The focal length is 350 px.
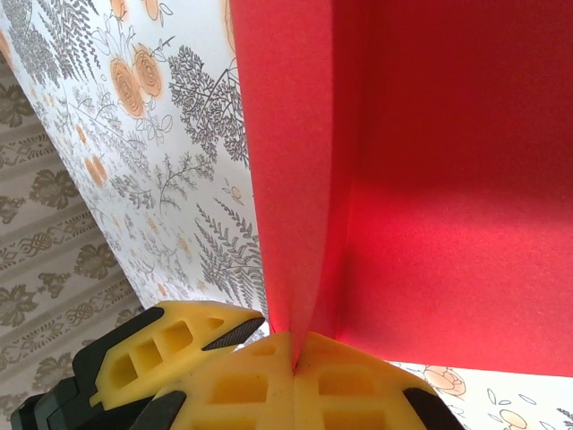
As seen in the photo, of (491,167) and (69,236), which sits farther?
(69,236)

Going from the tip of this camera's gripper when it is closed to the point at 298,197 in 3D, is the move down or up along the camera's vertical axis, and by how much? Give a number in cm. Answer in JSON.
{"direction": "up", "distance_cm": 4.1}

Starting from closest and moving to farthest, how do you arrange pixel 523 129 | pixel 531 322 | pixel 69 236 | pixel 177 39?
pixel 523 129 → pixel 531 322 → pixel 177 39 → pixel 69 236

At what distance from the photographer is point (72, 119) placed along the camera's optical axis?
369 millimetres

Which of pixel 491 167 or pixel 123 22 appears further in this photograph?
pixel 123 22

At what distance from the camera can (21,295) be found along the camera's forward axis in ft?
1.797

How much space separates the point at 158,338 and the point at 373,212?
0.095 meters

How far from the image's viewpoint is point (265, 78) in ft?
0.337

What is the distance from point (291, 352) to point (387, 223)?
6.0cm

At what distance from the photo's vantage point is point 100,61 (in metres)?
0.247

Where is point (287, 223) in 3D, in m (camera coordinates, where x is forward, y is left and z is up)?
(0.115, 0.000, -0.003)

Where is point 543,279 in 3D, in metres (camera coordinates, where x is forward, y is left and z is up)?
(0.097, -0.072, -0.018)

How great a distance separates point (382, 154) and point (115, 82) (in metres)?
0.219

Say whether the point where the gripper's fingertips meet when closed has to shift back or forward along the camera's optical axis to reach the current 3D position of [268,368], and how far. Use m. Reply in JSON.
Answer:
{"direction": "back", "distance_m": 0.023}

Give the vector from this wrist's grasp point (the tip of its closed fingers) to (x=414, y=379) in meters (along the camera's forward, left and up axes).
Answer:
(-0.028, -0.023, 0.005)

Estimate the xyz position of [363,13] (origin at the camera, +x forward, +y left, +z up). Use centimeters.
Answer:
(8.9, -1.9, 5.2)

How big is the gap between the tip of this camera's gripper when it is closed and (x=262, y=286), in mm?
138

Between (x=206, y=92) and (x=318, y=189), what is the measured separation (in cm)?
9.8

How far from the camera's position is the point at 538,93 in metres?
0.078

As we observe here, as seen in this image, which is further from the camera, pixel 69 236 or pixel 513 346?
pixel 69 236

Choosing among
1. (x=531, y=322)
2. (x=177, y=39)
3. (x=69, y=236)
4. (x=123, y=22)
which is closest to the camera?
(x=531, y=322)

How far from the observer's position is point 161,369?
13.0 cm

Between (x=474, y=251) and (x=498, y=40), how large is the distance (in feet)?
0.191

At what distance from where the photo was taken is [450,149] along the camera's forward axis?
0.312ft

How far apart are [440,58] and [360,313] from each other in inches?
4.01

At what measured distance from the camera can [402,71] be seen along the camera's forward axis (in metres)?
0.092

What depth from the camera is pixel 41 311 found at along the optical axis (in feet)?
1.858
